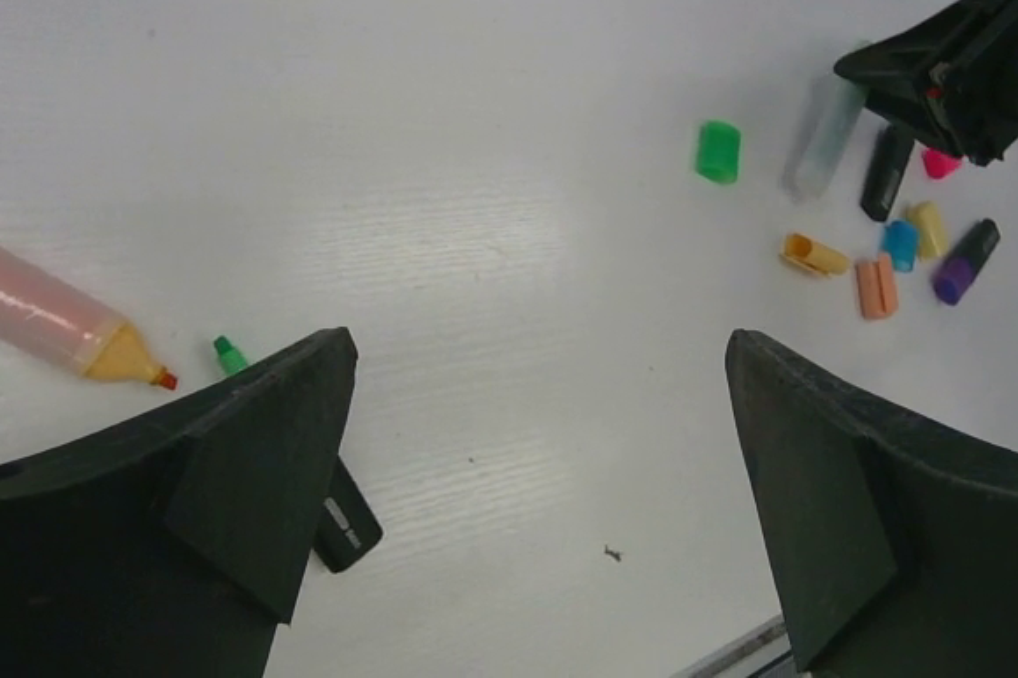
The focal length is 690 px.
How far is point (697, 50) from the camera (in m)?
0.410
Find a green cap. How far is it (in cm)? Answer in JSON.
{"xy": [720, 141], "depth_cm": 39.6}
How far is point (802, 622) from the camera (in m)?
0.106
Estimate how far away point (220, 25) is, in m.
0.263
